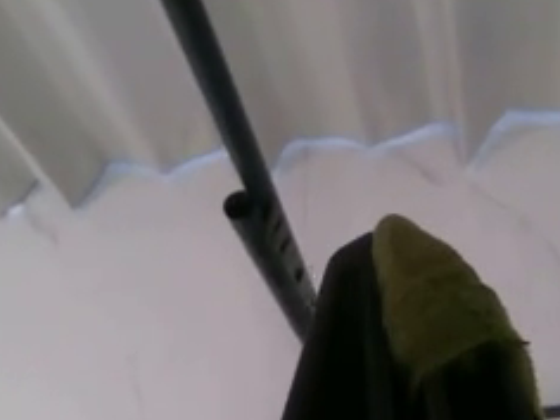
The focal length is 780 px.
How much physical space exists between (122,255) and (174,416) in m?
0.36

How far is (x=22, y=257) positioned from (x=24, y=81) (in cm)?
35.7

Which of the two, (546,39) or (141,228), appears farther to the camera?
(141,228)

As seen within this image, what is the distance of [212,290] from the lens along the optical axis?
55.14 inches

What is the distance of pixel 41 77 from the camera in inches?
55.50

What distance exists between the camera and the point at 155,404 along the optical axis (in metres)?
1.30

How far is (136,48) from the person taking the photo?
52.34 inches

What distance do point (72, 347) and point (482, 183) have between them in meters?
0.81

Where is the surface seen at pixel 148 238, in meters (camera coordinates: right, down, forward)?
(-0.249, 0.058, 1.499)

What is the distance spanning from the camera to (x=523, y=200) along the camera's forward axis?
134.3 cm

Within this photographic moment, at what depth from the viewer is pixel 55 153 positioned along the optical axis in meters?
1.51

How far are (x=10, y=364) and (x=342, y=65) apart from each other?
810 millimetres

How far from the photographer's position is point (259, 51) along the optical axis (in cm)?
133.1

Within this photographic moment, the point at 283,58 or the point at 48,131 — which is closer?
the point at 283,58

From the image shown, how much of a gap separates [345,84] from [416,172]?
0.21m

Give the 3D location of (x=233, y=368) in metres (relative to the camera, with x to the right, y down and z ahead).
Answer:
(-0.076, 0.275, 1.306)

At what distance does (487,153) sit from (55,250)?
0.86 metres

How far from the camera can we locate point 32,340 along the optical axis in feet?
4.72

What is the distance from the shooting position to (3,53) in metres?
1.35

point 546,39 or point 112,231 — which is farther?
point 112,231

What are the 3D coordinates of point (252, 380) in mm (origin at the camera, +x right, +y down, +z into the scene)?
(-42, 290, 1283)
